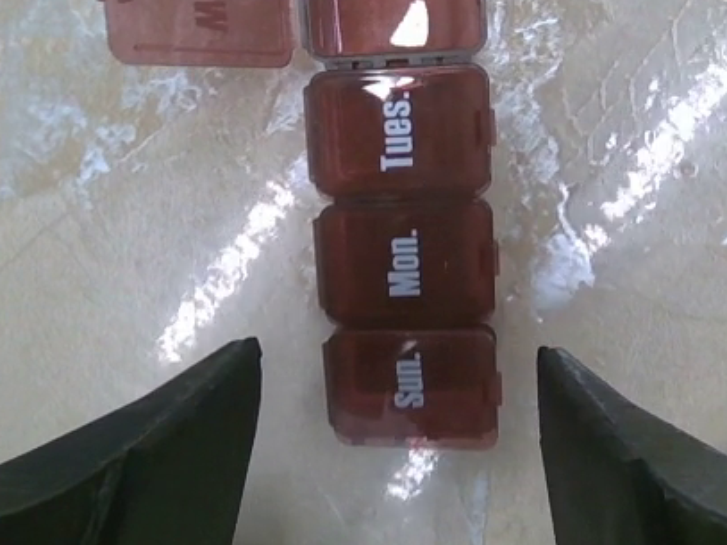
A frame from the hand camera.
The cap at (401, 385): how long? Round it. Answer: 4cm
